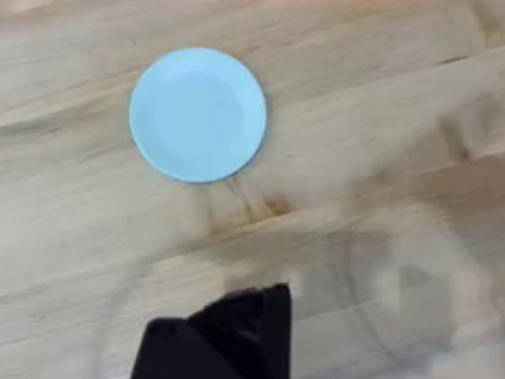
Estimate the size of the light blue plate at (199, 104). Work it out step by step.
Physical size ≈ 11.4 cm
Edge pixels: (129, 115), (265, 115)
Size in the image = 265 - 129 = 136 px
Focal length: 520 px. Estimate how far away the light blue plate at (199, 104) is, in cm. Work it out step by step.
Distance = focal length × physical size / size in the image = 520 × 11.4 / 136 = 43.6 cm
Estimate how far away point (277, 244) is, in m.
0.444
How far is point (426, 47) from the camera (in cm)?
45.7
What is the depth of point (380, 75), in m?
0.454
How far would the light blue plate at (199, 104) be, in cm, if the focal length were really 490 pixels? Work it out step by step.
Distance = focal length × physical size / size in the image = 490 × 11.4 / 136 = 41.1 cm
